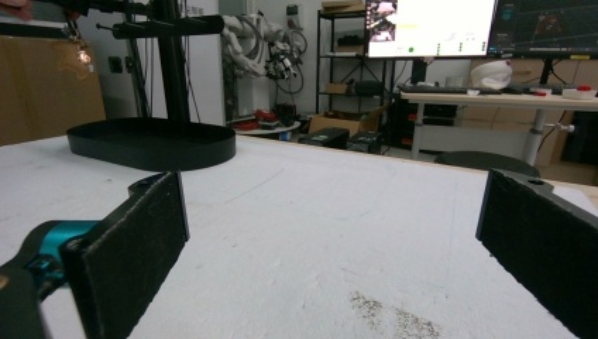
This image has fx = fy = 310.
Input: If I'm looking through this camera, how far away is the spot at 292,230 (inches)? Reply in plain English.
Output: Measured from the camera, the spot at 292,230 is 10.1 in away.
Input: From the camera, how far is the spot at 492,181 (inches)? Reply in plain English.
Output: Looking through the camera, the spot at 492,181 is about 3.4 in away.
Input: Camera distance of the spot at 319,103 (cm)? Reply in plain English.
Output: From where the picture was taken, the spot at 319,103 is about 343.2 cm away.
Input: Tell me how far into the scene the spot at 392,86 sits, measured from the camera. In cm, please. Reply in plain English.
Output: Measured from the camera, the spot at 392,86 is 301.1 cm away.
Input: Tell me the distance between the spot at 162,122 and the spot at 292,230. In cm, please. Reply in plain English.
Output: A string stretched from the spot at 162,122 to the spot at 292,230 would measure 42.6 cm.
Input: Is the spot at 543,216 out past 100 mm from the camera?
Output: No.
